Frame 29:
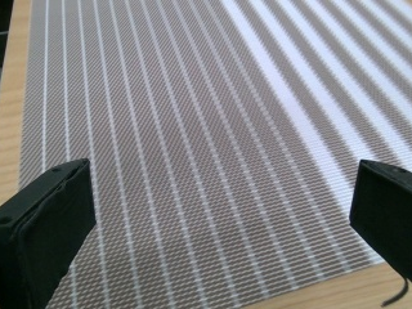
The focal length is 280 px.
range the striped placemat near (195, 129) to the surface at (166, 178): 35mm.
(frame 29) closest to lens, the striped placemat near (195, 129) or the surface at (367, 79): The striped placemat near (195, 129).
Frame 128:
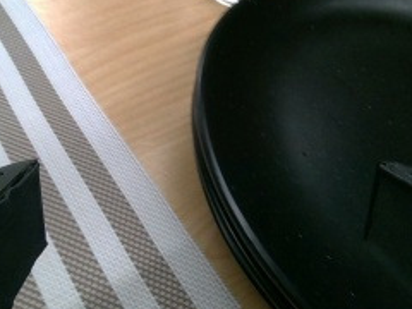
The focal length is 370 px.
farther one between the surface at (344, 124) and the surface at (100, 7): The surface at (100, 7).
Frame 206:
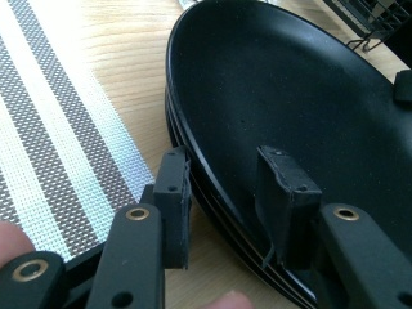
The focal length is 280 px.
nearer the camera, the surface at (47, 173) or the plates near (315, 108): The surface at (47, 173).
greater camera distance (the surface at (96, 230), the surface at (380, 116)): The surface at (380, 116).
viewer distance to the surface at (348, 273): 55mm.
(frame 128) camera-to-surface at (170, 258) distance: 146mm.
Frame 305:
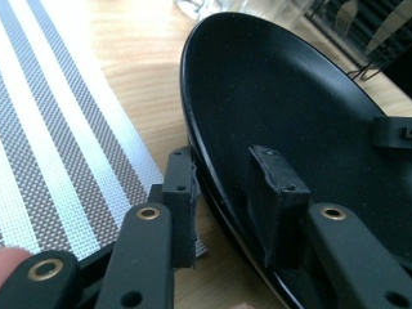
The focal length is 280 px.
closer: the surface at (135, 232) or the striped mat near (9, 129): The surface at (135, 232).
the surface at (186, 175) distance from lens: 84mm.
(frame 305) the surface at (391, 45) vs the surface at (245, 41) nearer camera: The surface at (245, 41).
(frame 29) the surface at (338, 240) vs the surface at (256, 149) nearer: The surface at (338, 240).
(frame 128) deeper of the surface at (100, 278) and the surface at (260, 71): The surface at (260, 71).
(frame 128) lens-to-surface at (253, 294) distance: 146mm.
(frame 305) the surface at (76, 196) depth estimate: 138mm.
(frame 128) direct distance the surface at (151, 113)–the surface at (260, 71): 56mm.
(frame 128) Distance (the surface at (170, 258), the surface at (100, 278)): 28mm.
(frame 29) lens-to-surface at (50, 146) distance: 151mm.
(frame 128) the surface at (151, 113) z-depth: 185mm.
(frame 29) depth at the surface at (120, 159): 149mm.
